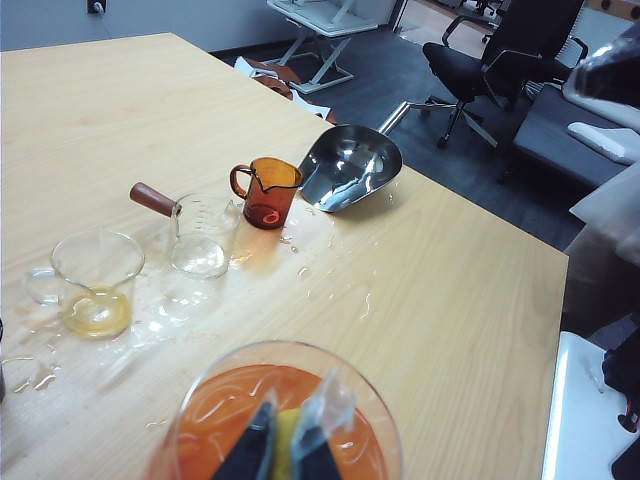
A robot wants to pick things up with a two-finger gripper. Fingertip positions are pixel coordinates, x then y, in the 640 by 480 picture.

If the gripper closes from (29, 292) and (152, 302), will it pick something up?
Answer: No

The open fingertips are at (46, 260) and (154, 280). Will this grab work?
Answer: Yes

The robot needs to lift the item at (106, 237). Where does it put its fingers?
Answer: [[37, 272], [157, 269]]

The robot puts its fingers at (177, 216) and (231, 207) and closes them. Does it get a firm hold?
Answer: No

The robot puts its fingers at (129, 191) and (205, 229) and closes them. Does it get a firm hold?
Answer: Yes

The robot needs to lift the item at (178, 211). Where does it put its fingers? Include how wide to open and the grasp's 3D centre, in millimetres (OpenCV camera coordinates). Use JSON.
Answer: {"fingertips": [[120, 197], [212, 222]], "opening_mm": 88, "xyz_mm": [-158, -30, 446]}

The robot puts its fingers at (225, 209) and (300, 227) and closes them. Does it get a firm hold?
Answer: No

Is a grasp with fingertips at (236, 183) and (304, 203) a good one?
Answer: Yes

